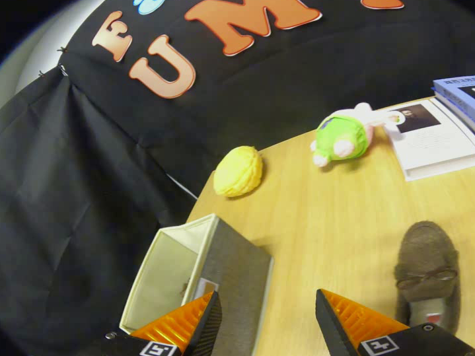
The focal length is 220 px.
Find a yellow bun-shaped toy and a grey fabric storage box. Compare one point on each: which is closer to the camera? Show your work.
Yellow bun-shaped toy: at (237, 175), depth ≈ 56.9 cm
Grey fabric storage box: at (202, 257), depth ≈ 25.7 cm
Depths: 25.7 < 56.9
Closer to the camera: grey fabric storage box
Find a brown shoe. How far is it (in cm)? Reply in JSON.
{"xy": [428, 264], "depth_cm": 18.1}
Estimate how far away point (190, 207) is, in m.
1.12
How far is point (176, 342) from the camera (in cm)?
7.6
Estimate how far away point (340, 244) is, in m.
0.34
